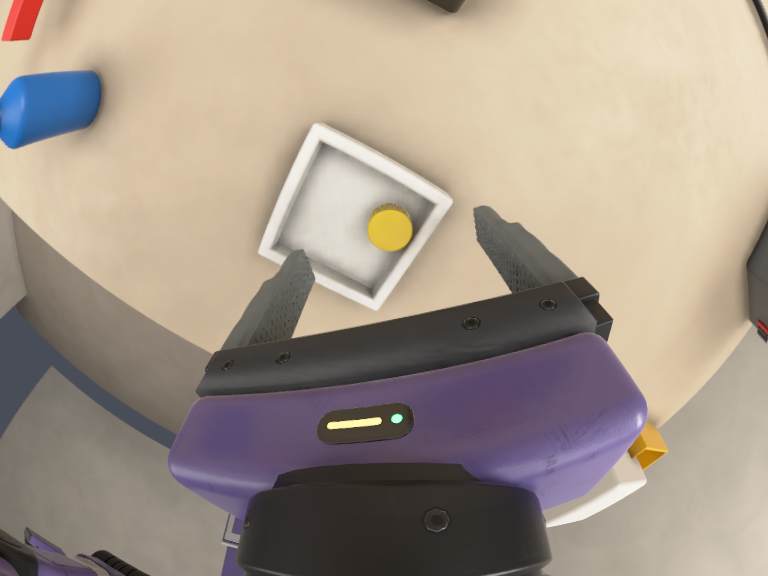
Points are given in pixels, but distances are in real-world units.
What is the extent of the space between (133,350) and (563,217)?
234.4 cm

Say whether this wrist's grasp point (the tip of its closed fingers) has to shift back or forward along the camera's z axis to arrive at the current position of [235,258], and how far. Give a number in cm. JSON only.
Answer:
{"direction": "forward", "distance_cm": 5.8}

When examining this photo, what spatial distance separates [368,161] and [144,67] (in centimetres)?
23.3

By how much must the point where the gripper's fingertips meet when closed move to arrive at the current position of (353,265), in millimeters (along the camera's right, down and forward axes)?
(-29, 10, 53)

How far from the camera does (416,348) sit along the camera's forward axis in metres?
0.066

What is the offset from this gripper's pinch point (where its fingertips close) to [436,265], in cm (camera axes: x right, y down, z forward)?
(4.1, 0.9, 6.1)

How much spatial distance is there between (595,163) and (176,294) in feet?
1.417

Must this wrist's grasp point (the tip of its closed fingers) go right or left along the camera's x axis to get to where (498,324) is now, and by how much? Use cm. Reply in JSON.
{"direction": "right", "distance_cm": 2.3}

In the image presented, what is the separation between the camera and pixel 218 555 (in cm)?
173.2

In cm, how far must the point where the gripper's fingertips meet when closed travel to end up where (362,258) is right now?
5.4

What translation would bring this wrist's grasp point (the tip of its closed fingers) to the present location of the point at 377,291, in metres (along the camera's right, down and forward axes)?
(-0.009, 0.031, 0.049)

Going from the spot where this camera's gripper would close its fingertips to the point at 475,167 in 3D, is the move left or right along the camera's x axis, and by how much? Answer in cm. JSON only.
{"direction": "right", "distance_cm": 6.5}

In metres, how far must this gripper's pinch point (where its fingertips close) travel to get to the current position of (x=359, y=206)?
0.048

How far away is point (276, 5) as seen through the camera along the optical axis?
0.131m

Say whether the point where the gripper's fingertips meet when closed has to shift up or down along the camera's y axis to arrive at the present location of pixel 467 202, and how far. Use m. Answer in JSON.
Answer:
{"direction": "up", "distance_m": 0.039}

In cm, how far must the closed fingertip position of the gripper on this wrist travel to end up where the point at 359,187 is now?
5.4

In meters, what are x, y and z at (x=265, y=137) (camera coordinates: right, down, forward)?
(-0.090, -0.114, 0.188)

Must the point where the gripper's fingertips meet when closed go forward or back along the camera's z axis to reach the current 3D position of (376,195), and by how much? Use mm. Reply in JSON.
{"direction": "forward", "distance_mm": 23}

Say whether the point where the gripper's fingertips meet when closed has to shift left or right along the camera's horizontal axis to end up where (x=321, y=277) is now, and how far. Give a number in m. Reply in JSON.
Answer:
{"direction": "left", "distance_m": 0.053}

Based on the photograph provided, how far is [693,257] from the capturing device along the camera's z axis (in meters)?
0.228
